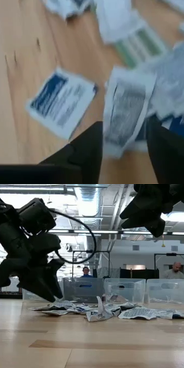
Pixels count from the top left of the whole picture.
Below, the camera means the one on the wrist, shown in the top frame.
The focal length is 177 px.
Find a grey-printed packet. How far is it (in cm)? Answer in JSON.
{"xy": [123, 111], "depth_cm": 12.8}
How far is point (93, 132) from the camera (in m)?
0.087
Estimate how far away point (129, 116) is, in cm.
12.6
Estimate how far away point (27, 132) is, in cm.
14.5
